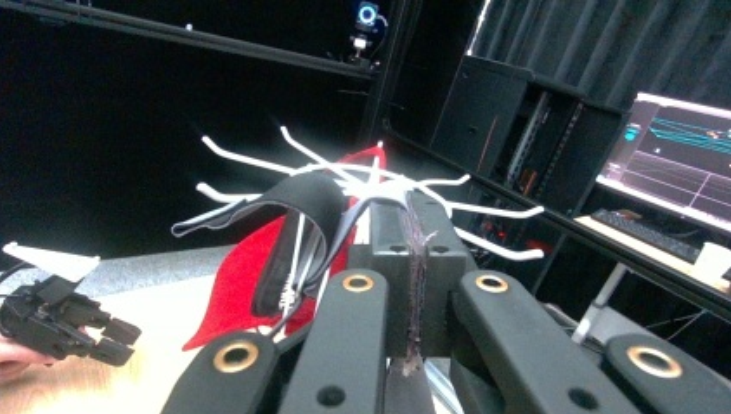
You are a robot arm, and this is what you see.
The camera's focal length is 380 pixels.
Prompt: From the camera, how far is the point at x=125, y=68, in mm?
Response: 1150 millimeters

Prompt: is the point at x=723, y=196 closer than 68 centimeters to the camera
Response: no

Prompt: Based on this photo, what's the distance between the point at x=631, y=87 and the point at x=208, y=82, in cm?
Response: 180.6 centimeters

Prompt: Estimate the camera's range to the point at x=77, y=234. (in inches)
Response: 52.7 inches

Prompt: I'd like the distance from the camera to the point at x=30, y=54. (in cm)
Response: 101.0 centimeters

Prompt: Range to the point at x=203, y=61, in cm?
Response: 125.1 centimeters

